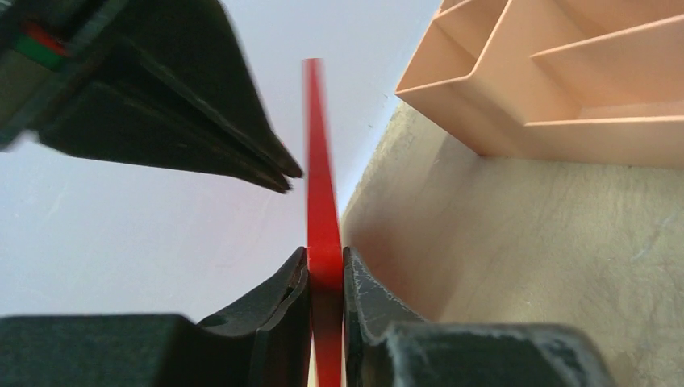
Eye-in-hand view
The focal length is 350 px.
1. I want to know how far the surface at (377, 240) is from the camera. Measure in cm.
34.6
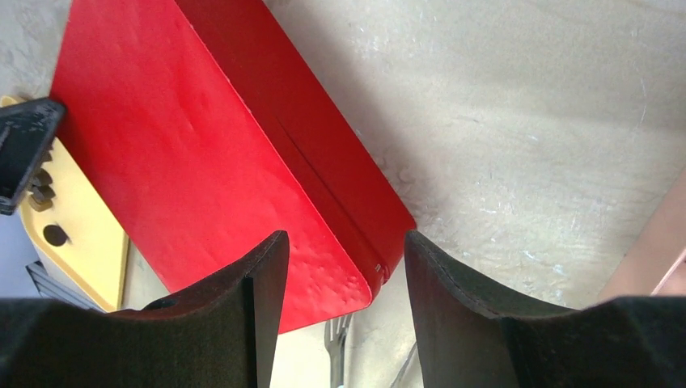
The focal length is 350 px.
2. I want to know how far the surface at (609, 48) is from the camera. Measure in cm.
15.7
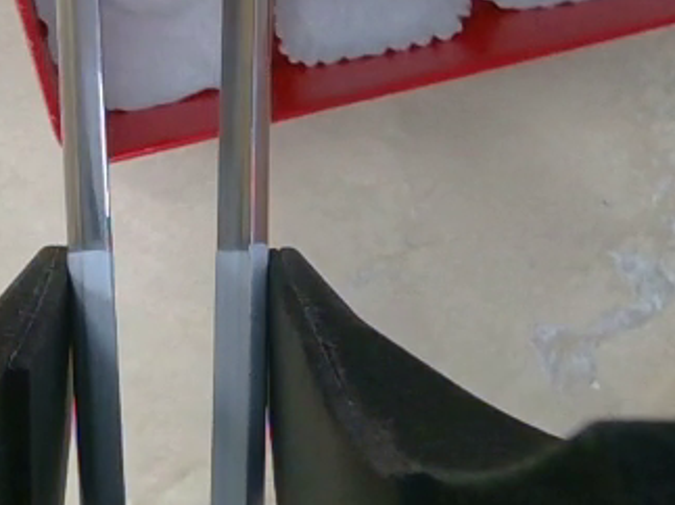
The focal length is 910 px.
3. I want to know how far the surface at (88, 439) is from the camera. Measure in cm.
12.8
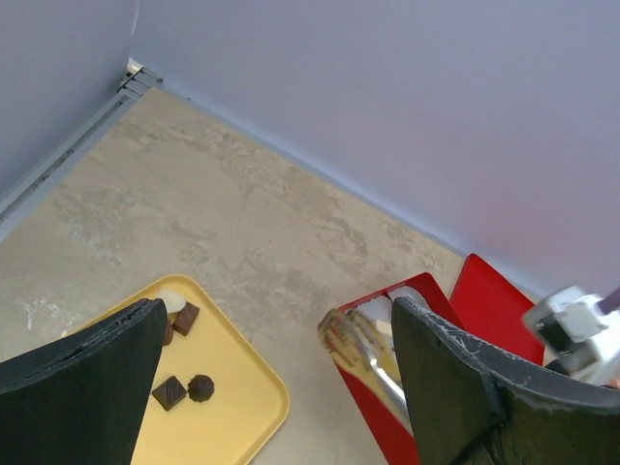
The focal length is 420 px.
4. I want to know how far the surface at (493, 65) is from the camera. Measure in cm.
59.8
